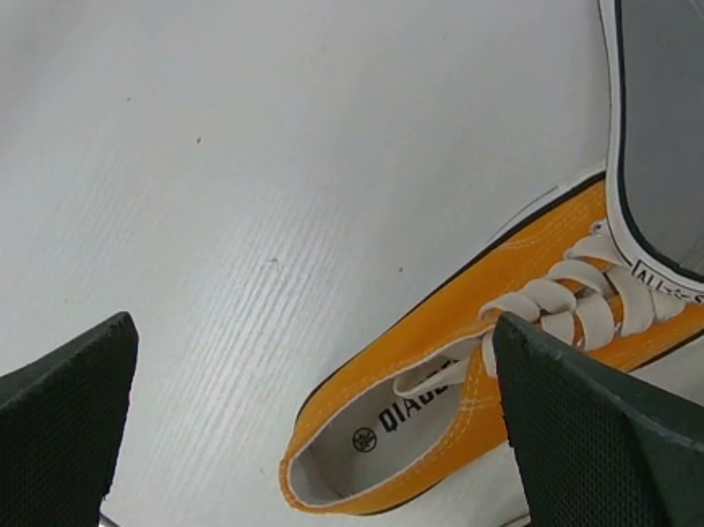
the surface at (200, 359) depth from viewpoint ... 343 mm.
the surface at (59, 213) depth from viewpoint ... 369 mm.
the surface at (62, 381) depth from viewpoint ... 105 mm.
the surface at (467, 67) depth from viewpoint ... 333 mm.
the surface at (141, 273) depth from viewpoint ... 355 mm.
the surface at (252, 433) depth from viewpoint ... 333 mm.
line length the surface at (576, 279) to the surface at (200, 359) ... 198 mm.
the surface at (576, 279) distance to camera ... 254 mm.
